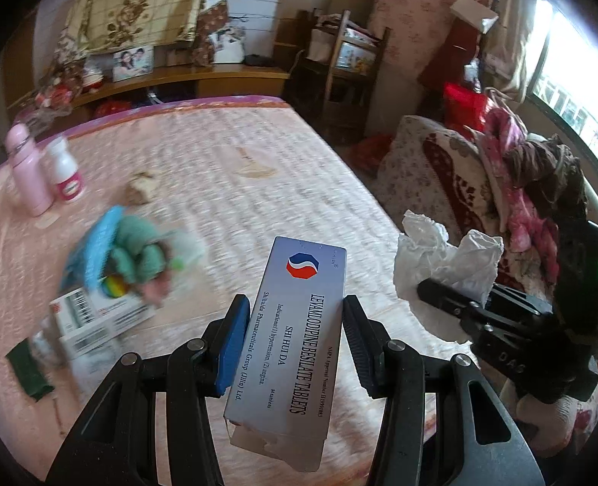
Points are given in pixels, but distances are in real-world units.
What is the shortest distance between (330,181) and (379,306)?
23.1cm

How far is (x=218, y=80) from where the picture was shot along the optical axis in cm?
102.8

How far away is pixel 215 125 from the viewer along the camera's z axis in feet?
1.495

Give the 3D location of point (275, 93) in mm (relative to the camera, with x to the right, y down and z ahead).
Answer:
(-144, -929, 1238)

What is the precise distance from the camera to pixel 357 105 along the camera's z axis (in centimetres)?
130.8

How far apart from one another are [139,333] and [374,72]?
168.9 centimetres

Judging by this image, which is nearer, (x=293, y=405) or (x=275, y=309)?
(x=293, y=405)

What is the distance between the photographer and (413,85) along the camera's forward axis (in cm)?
122.8

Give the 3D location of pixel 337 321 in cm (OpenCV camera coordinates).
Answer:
(1.9, 3.8, 10.8)

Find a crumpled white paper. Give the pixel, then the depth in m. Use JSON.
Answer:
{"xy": [443, 263], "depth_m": 0.150}

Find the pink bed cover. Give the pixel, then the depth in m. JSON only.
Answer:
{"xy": [230, 149], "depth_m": 0.400}

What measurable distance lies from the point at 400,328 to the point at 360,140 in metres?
1.513

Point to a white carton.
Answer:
[97, 320]

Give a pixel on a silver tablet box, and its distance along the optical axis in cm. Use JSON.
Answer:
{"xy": [299, 339], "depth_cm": 10.0}

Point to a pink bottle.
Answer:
[29,168]

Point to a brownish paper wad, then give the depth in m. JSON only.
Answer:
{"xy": [141, 187], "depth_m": 0.247}

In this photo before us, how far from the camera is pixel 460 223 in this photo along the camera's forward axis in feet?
2.158

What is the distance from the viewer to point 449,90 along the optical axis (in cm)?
75.1

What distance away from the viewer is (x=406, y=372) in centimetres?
6.1

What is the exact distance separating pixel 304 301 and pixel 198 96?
1.389 metres

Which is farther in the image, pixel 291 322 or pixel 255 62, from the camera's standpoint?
pixel 255 62

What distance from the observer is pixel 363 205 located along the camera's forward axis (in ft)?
1.237

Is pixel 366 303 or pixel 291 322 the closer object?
pixel 291 322
